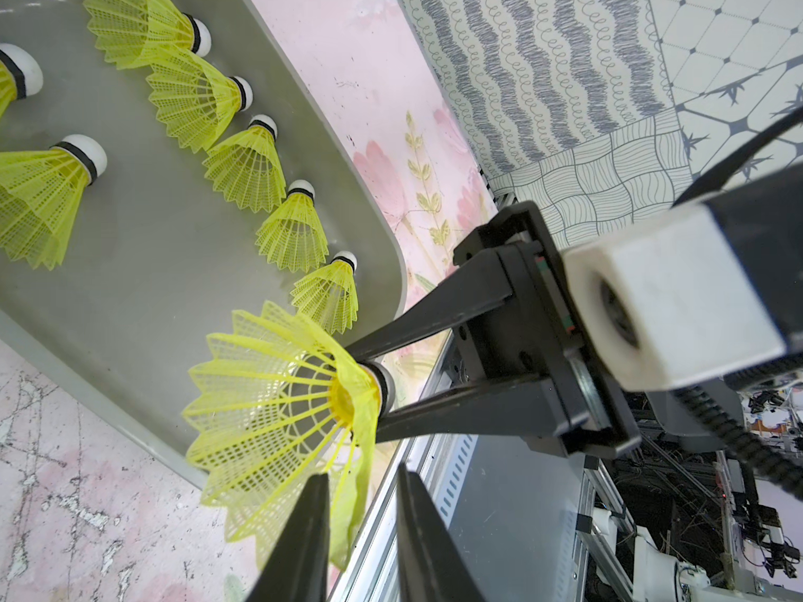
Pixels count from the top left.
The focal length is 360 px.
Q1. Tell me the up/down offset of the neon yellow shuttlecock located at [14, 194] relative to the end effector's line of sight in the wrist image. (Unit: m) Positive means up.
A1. 0.050

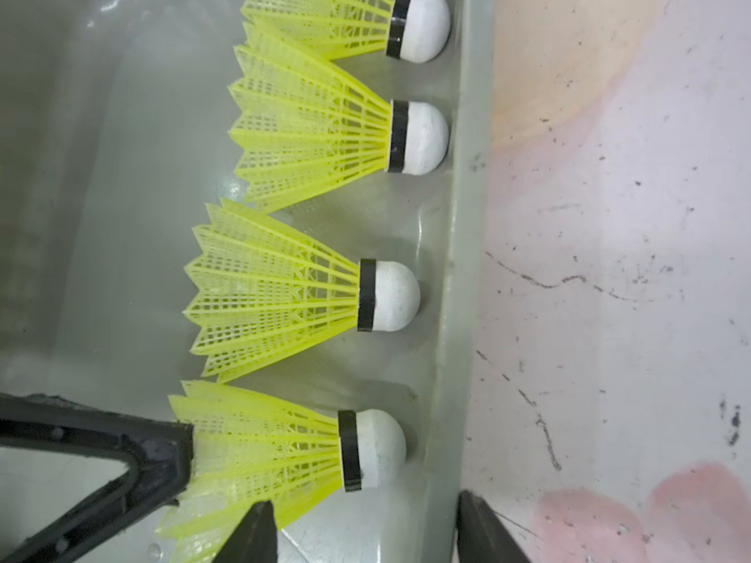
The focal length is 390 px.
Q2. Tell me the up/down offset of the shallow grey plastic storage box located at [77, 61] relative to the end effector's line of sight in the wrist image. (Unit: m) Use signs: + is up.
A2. 0.104

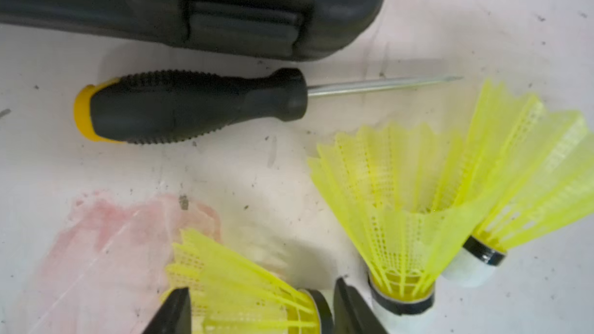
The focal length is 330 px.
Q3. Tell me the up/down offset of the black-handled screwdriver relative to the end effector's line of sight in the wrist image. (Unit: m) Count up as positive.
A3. 0.040

